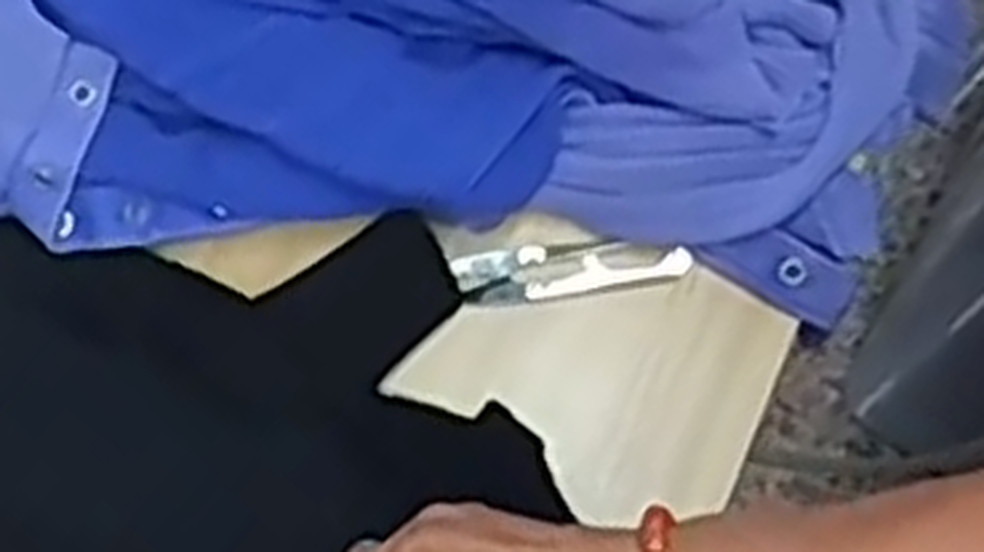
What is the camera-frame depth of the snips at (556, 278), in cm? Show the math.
Edges: (455, 285), (690, 254)
Real size across the line of sight ~ 9.8 cm
Apparent size = sqrt((690 - 455)**2 + (285 - 254)**2) = 237 px
Focal length ~ 1670 px
Depth = focal length * real size / apparent size = 1670 * 9.8 / 237 = 69.1 cm
